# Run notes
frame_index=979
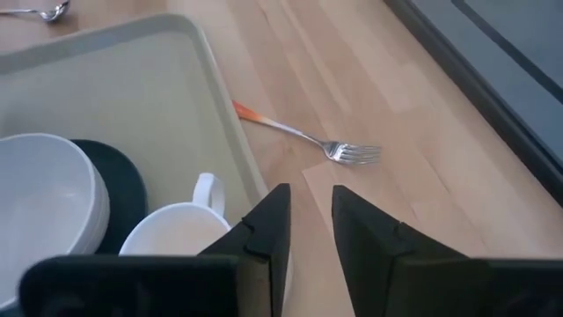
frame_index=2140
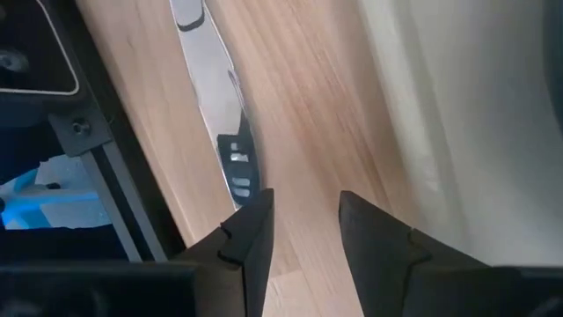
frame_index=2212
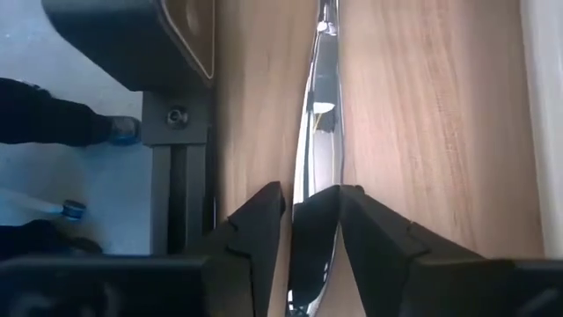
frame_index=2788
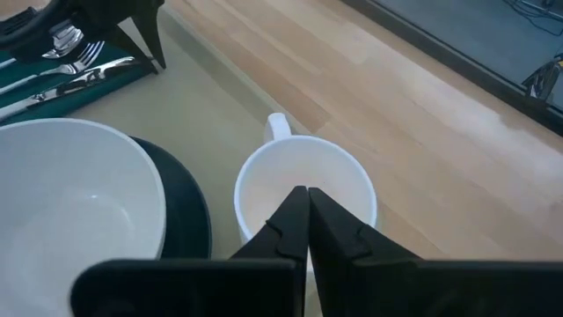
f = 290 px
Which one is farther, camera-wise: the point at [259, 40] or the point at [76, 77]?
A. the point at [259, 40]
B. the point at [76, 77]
A.
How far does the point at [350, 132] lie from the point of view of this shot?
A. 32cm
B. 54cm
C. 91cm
A.
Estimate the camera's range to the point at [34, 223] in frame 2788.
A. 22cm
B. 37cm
A.
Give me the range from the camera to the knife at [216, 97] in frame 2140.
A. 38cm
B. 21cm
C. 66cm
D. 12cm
D.
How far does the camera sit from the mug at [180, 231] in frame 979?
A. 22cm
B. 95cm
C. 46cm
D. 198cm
A.
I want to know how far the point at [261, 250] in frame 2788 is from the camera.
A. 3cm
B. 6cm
B.
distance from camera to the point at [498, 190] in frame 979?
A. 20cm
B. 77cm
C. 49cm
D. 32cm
D.
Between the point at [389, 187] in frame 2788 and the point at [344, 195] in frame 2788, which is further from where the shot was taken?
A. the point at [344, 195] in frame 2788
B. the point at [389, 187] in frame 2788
B.
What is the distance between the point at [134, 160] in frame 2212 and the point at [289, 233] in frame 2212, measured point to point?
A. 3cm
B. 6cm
B.
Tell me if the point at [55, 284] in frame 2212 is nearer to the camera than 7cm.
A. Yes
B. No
A.
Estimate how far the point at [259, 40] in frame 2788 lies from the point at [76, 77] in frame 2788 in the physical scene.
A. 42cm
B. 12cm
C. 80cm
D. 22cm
D.
